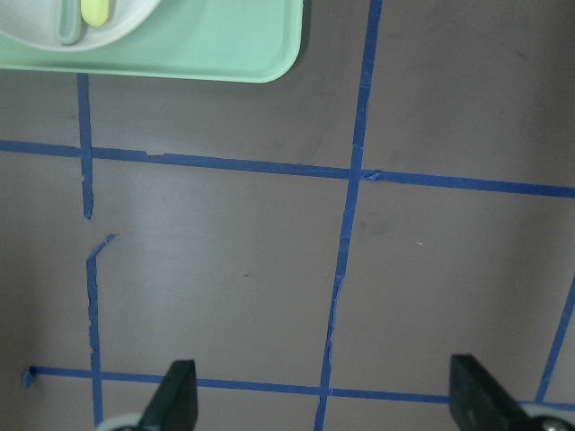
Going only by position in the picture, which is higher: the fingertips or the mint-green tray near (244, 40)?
The mint-green tray near (244, 40) is higher in the picture.

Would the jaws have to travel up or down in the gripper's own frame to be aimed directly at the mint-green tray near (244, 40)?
It's up.

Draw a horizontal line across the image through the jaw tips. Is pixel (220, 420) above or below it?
Pixel (220, 420) appears below the jaw tips in the image.

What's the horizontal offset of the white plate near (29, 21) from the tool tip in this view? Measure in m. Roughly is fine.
About 0.23 m left, I think.

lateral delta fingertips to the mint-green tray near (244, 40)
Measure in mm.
51 mm left, roughly.

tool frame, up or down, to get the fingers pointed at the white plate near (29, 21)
It's up.

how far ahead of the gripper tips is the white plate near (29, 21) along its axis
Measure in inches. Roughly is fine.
Close to 8 in.

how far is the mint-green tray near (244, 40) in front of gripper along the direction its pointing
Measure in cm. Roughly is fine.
That'd be 21 cm.

